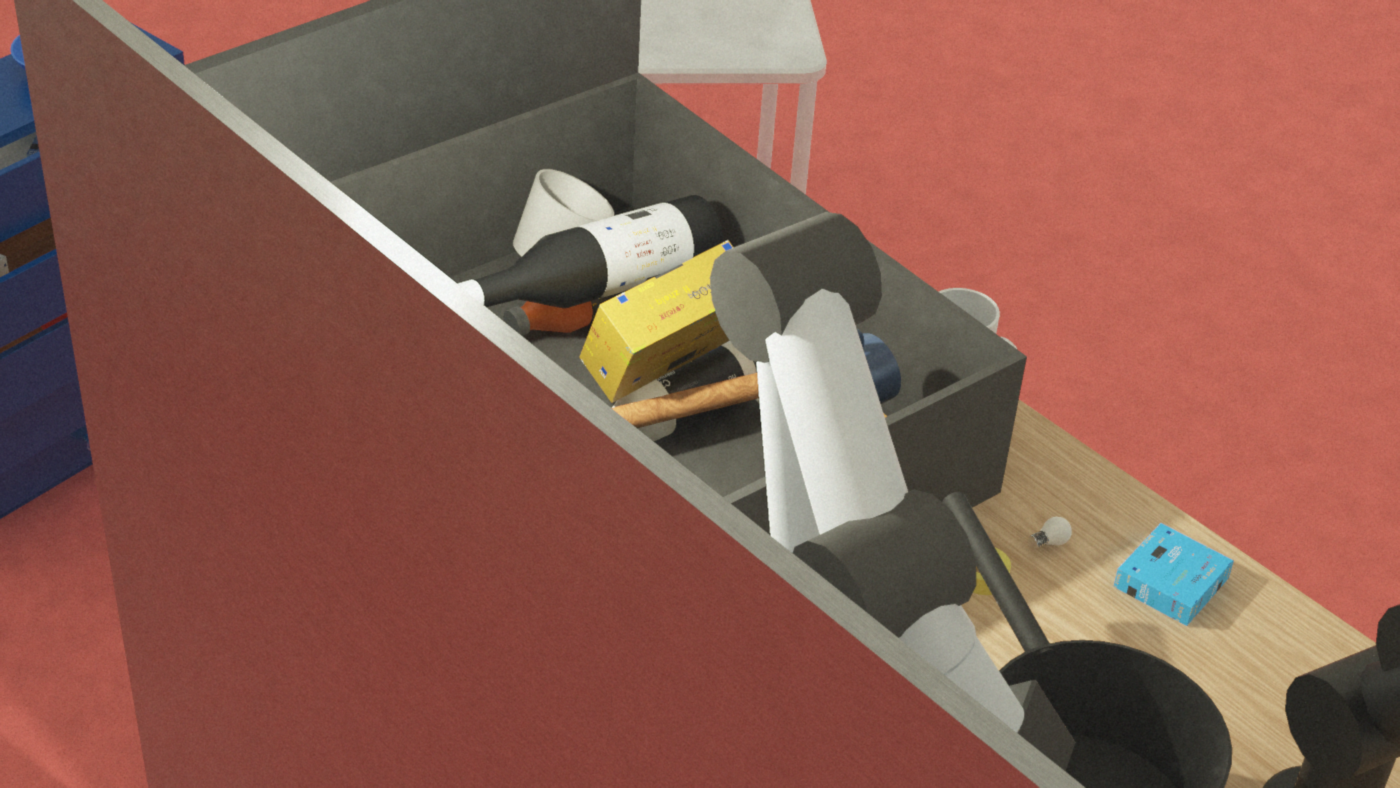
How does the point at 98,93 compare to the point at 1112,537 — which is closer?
the point at 98,93

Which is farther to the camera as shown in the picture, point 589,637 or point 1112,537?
point 1112,537

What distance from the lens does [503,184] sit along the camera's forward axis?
226.4 cm

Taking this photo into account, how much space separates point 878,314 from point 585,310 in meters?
0.31

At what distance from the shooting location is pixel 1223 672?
190.2 cm

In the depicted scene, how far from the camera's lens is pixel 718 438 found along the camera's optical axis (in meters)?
2.11

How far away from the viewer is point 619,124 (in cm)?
232.7

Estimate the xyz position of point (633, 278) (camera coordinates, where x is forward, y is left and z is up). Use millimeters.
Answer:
(2143, 67, 117)

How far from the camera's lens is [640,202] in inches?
94.26

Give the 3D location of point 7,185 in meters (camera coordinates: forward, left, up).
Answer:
(2.864, 0.934, 0.281)

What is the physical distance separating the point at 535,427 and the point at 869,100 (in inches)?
114.23

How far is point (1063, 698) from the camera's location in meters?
1.80

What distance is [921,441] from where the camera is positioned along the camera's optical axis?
192.8 centimetres

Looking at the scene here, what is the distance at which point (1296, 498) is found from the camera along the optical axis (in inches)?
134.20

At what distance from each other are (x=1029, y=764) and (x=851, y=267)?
445 millimetres

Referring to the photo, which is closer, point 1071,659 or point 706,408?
point 1071,659

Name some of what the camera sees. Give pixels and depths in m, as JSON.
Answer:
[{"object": "bulb", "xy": [1051, 533], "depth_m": 2.001}, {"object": "box", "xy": [654, 327], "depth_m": 1.980}]

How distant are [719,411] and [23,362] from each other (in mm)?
1274
